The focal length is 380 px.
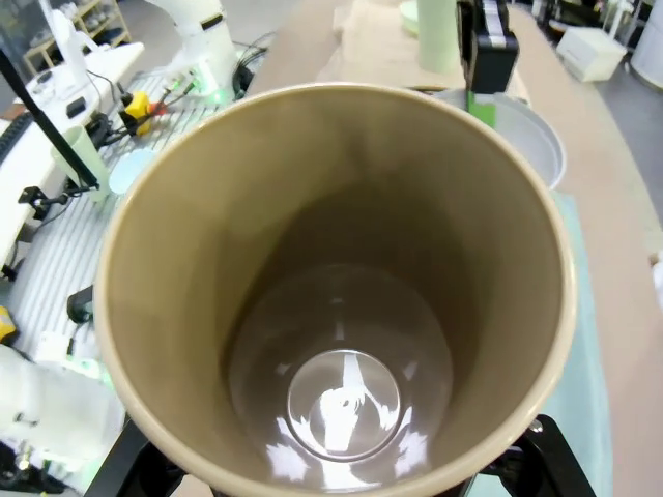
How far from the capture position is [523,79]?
553mm

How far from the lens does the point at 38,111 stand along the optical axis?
0.42m

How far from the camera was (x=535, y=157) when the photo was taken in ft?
0.79

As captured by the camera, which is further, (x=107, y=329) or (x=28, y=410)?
(x=28, y=410)

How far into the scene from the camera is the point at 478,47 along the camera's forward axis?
0.601 ft

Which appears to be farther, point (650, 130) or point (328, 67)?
point (650, 130)

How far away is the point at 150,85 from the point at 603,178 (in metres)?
1.07

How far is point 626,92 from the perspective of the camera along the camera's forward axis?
6.127ft

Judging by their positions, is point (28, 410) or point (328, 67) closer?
point (28, 410)

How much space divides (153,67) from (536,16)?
2984 mm

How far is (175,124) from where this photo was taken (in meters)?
0.78

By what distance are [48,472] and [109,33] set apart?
3.54 m

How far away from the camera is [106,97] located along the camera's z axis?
831mm

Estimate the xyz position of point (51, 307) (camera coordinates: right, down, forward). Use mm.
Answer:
(-544, 94, 567)

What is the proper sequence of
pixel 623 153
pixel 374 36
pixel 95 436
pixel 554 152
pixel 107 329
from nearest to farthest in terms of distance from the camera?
pixel 107 329
pixel 554 152
pixel 95 436
pixel 374 36
pixel 623 153

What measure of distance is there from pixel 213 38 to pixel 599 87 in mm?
2431

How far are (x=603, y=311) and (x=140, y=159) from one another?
2.619 feet

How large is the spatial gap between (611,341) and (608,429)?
0.10m

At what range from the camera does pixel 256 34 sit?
93.77 inches

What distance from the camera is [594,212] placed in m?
0.40

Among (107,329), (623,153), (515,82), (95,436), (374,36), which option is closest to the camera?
(107,329)

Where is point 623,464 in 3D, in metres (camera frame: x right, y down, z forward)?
(0.285, 0.206, 0.253)

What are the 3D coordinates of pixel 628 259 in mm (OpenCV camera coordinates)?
(360, 2, 366)
